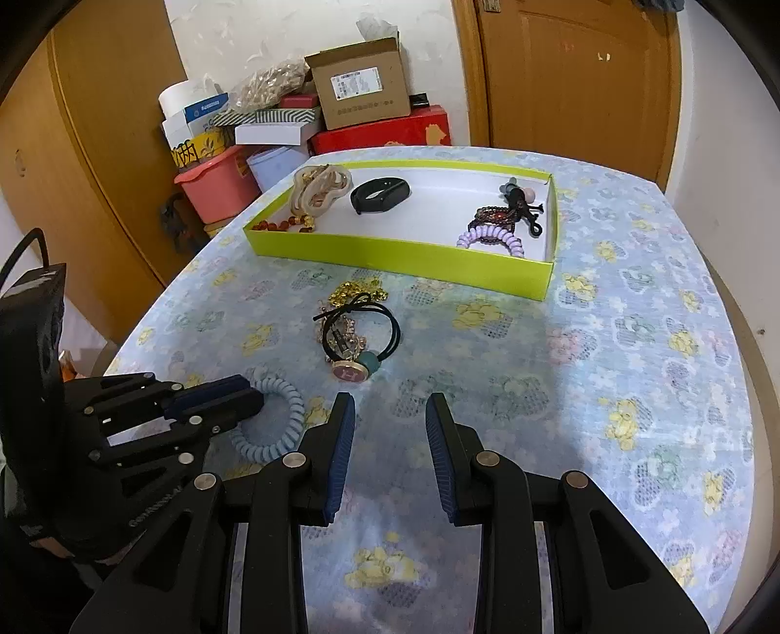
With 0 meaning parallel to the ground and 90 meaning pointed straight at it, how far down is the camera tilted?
48 degrees
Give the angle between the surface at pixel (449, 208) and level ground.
0 degrees
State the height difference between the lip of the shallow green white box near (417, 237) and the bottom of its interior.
30mm
